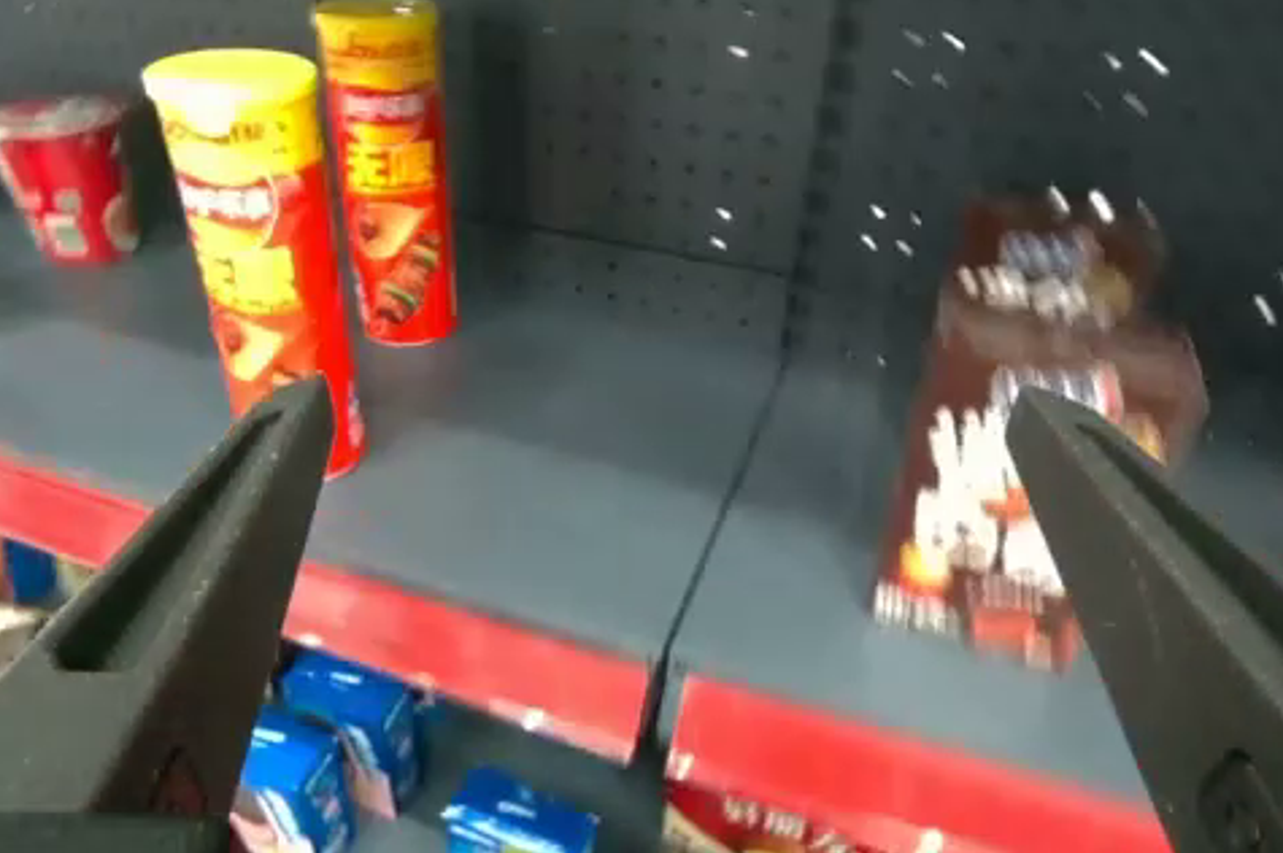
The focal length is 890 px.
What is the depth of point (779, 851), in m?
0.69
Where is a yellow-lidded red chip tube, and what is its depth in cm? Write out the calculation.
Position in the image: (255, 246)
Endpoints: (200, 272), (336, 254)
Apparent span = √((336 - 200)² + (272 - 254)²) = 137 px
Physical span ≈ 6.2 cm
Distance from the camera = focal length × physical span / apparent span = 890 × 6.2 / 137 = 40.3 cm
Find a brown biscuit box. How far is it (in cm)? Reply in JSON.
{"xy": [962, 484], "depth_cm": 36.2}
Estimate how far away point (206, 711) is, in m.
0.08
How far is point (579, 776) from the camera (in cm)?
79.4
